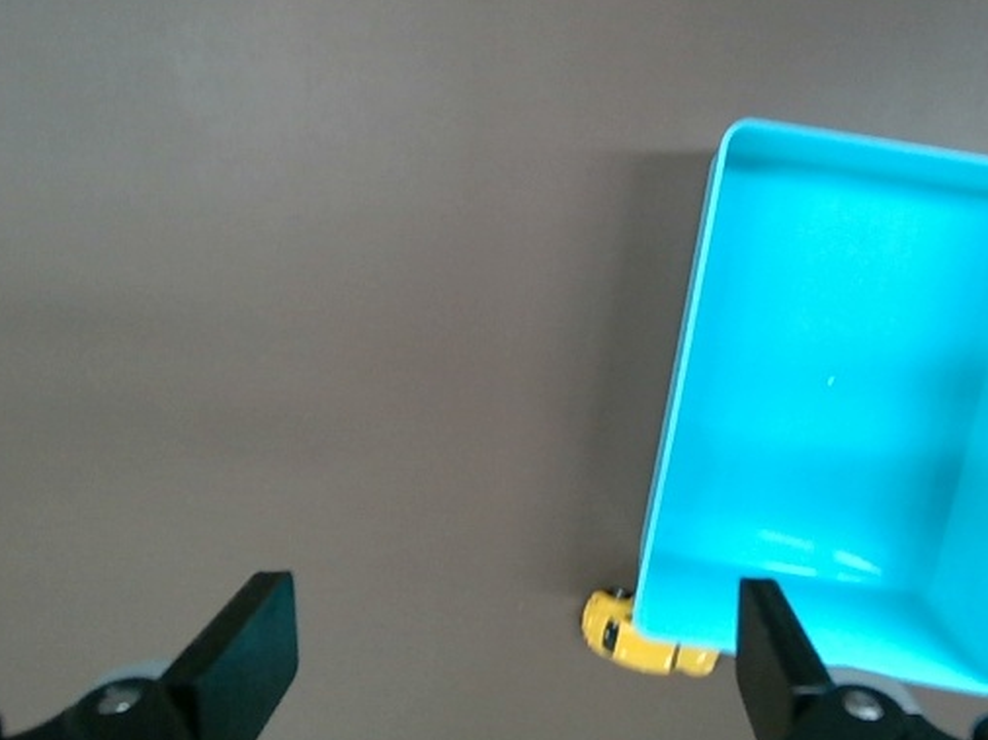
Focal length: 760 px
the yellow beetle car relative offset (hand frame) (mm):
right: 44, down: 217, forward: 363
